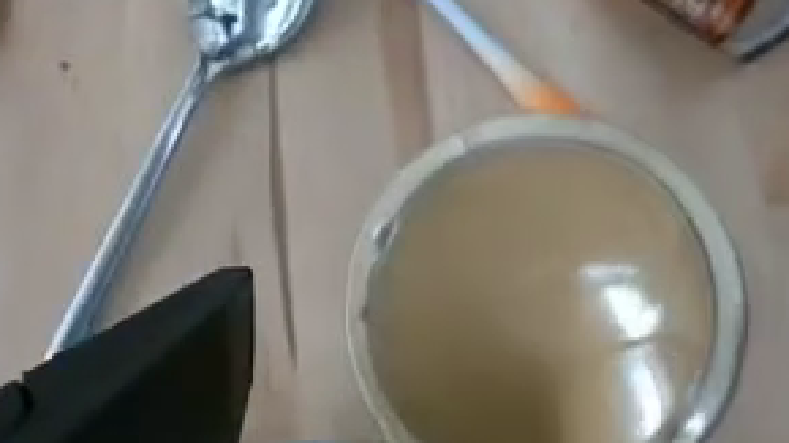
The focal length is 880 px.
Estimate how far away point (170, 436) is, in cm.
8.2
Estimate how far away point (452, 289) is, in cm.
12.8
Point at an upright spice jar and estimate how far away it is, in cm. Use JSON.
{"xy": [545, 300], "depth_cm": 12.8}
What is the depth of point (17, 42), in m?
0.262
